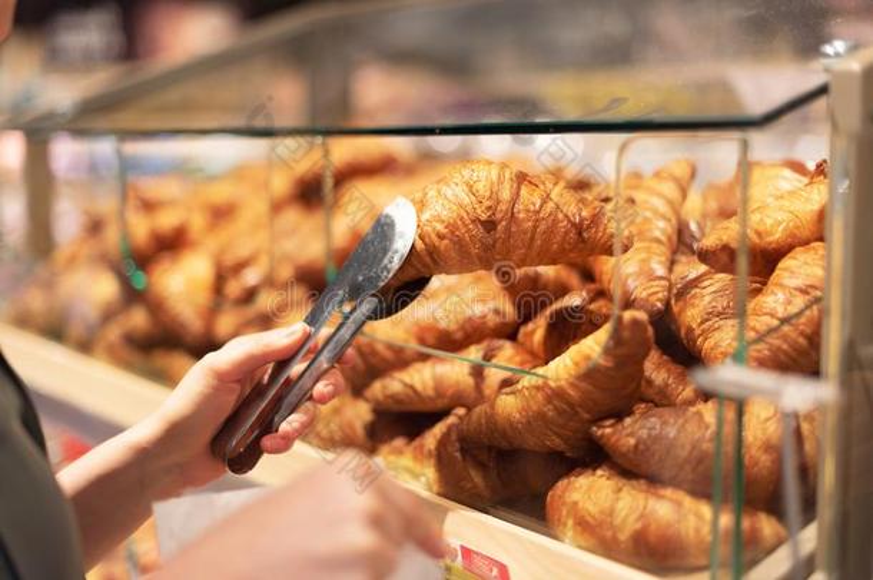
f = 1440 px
1. Need depth of the croissant at (649, 522) from the camera. Tell me briefly.
Approximately 83.4 cm.
2. What depth would a depth sensor at the camera report for the metal tongs at (341, 292)? Tell me briefly.
92.3 cm from the camera.
3. Tell me the distance from the viewpoint to the spot at pixel (840, 430). Tell me briefly.
Approximately 82.0 cm.
4. Work out how far the spot at pixel (714, 269) is from the camera's viewpoint. Tell me briefly.
About 85.7 cm.
5. Using depth, how far is the metal tongs at (341, 292) from the croissant at (649, 522)? Tell me briefly.
About 24.4 cm.
6. The spot at pixel (863, 327) — depth? Answer in a sentence.
I'd say 82.0 cm.
